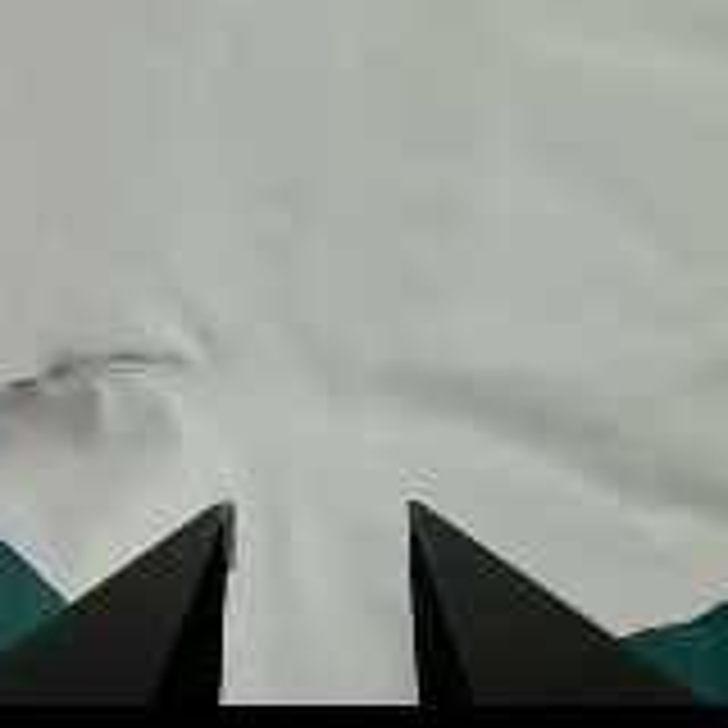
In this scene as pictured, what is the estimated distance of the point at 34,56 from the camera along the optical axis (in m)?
0.32

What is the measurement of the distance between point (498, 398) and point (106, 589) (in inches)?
6.72

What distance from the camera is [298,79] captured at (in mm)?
293

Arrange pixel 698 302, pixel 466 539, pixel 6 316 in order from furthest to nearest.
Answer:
1. pixel 6 316
2. pixel 698 302
3. pixel 466 539

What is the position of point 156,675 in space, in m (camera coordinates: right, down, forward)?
(-0.024, 0.036, 0.118)

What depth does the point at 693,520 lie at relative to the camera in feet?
0.90

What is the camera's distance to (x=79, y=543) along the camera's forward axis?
1.239 feet

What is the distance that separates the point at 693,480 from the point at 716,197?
7.0 centimetres

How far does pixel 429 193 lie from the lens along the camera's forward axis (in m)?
0.28

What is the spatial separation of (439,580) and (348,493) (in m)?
0.18

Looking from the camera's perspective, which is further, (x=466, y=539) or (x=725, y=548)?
(x=725, y=548)

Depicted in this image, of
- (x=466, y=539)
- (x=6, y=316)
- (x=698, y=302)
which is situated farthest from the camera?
(x=6, y=316)

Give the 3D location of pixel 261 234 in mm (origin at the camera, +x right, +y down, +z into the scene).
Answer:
(-31, -39, 312)

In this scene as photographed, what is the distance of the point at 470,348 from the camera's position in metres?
0.29

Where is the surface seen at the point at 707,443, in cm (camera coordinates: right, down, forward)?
(8.4, 2.0, 26.6)

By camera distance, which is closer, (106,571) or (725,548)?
(725,548)

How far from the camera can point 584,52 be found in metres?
0.26

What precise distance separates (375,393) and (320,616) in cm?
8.0

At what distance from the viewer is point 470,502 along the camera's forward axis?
11.70 inches

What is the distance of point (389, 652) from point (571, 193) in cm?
15.2

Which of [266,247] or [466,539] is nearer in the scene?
[466,539]

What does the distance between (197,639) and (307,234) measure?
0.597 ft

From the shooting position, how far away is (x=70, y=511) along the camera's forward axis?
1.230 feet
